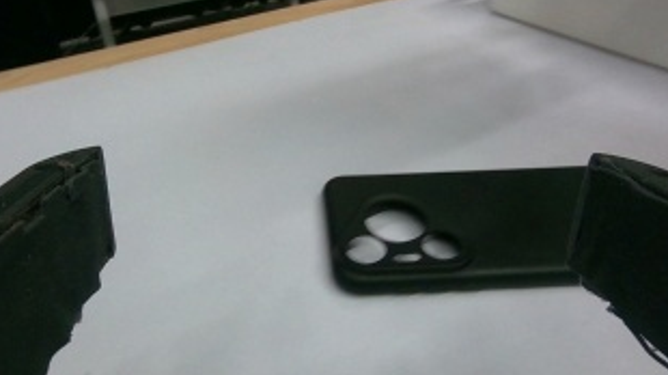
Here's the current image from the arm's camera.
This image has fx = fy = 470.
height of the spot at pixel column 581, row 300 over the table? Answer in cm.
Roughly 0.0 cm
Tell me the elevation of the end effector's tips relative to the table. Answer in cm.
Roughly 10.2 cm
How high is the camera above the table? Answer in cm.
Roughly 17.3 cm
